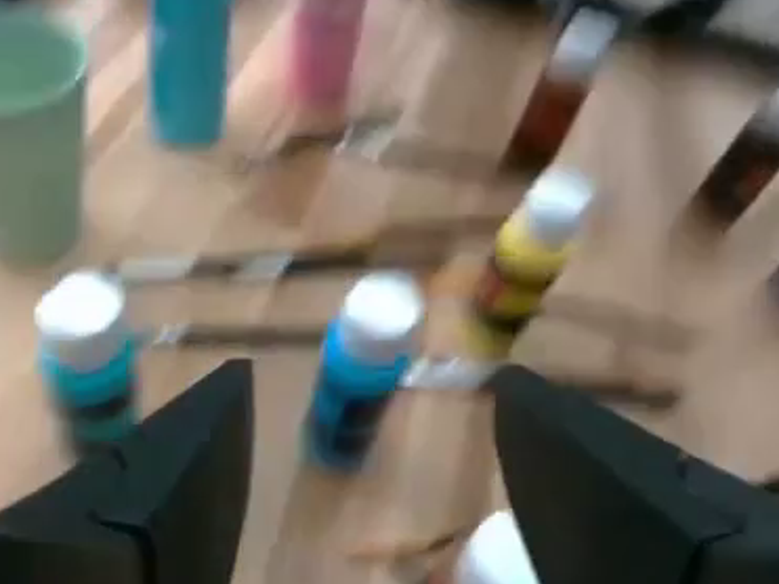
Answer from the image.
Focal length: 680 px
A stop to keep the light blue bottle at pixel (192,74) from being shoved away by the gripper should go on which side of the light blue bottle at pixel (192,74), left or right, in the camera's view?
left
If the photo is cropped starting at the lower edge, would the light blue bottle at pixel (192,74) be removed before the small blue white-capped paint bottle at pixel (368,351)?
no
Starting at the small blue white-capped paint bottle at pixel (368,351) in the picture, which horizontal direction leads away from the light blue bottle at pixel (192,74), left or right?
right
